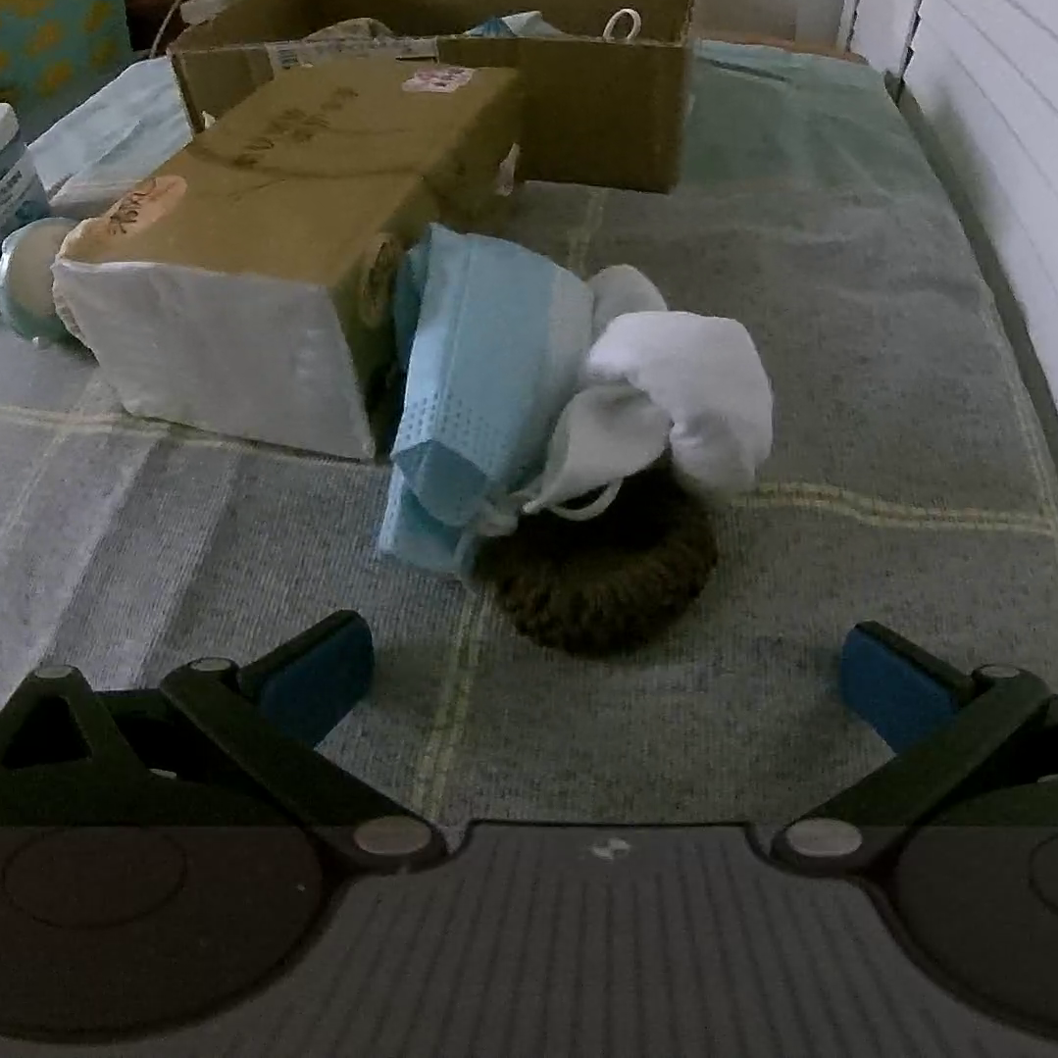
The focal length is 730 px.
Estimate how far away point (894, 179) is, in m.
0.284
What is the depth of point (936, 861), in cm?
4.9
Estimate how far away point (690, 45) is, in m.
0.230
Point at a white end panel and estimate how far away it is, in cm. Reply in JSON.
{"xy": [230, 351], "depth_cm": 15.9}
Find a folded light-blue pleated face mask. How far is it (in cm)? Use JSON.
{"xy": [469, 372], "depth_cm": 14.1}
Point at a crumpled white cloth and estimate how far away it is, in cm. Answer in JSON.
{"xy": [685, 391], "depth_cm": 14.2}
